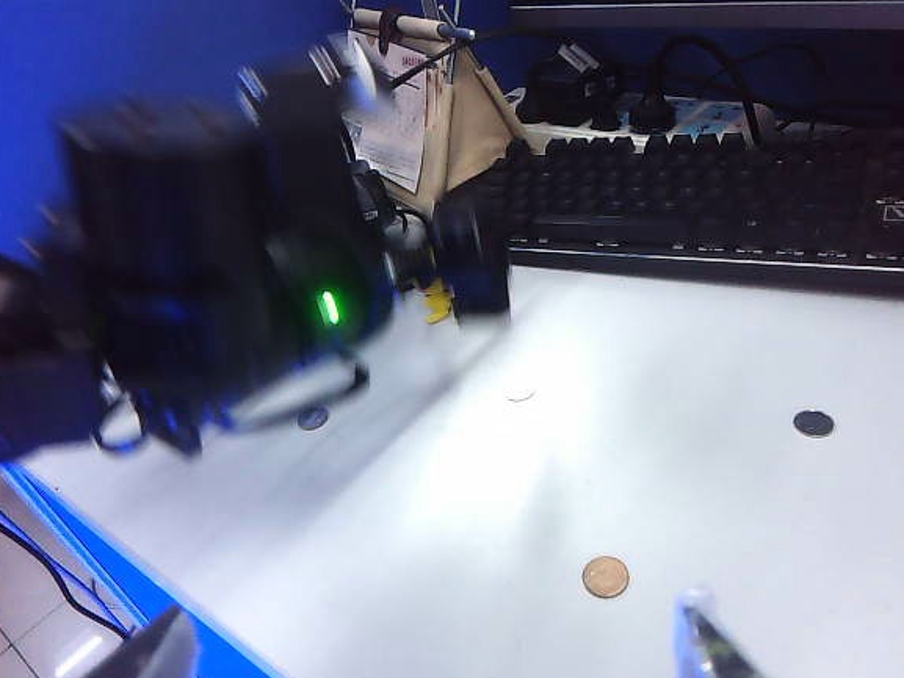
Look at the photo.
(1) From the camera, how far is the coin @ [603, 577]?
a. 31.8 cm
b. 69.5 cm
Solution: a. 31.8 cm
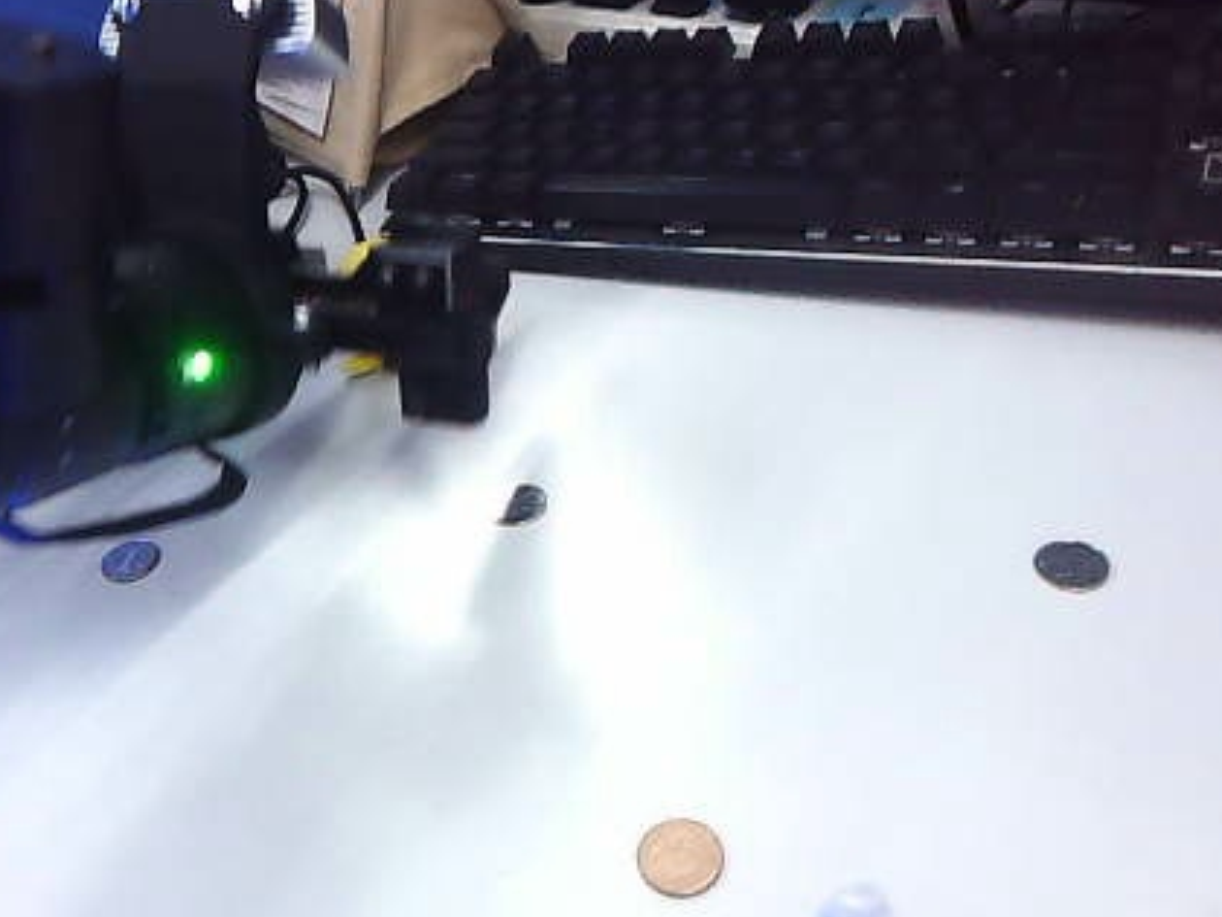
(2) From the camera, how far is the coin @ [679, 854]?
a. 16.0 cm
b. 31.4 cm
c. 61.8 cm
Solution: b. 31.4 cm
